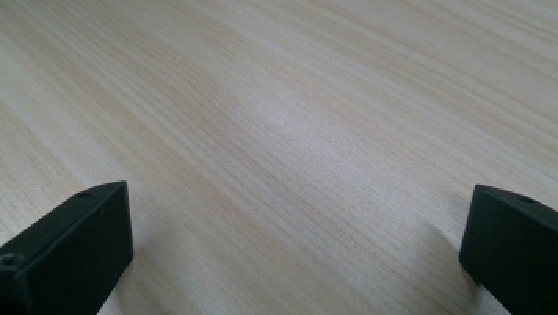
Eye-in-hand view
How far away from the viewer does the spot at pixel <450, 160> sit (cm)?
11.5 cm
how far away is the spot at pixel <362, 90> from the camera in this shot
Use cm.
12.8 cm
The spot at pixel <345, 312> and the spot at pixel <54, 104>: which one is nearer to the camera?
the spot at pixel <345, 312>
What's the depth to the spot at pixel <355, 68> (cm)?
13.2 cm
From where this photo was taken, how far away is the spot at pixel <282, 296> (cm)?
9.2 cm
